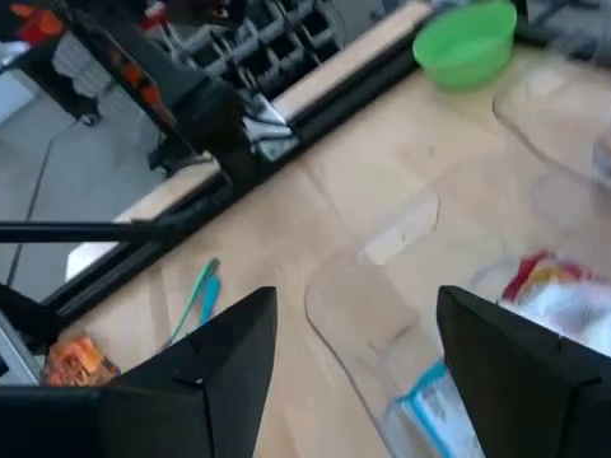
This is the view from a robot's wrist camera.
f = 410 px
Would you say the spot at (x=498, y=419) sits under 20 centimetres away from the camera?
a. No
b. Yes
b
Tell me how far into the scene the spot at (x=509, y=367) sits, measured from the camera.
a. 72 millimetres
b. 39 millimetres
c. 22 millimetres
a
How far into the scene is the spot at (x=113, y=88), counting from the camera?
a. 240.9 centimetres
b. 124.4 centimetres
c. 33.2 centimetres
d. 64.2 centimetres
a
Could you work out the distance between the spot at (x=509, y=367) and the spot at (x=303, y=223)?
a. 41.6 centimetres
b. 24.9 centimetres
a
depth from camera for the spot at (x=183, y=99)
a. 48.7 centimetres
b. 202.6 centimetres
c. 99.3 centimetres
a
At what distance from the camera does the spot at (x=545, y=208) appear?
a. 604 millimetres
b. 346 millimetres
b
